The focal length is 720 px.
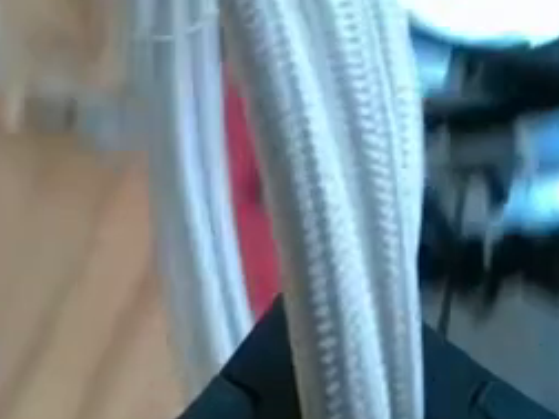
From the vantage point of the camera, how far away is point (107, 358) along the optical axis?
47.0 centimetres

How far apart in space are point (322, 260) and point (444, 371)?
2.0cm

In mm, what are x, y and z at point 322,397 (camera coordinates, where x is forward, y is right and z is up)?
(67, 4, -17)

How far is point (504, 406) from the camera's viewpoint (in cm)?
6.9

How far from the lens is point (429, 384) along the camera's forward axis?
0.07 metres

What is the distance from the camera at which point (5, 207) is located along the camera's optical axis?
42.9 cm

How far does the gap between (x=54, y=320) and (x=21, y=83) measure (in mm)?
152

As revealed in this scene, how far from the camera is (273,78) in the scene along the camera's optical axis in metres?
0.07

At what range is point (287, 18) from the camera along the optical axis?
2.80 inches

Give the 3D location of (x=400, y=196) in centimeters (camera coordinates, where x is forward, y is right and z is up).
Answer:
(7.2, 1.2, 0.1)

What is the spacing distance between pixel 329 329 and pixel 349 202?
12 millimetres

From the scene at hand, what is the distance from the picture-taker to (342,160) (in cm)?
7.0

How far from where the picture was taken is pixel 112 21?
53.1 centimetres

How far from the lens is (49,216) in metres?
0.46

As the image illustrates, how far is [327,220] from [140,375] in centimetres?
44.7

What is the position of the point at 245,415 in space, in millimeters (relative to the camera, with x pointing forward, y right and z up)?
(67, -3, -19)
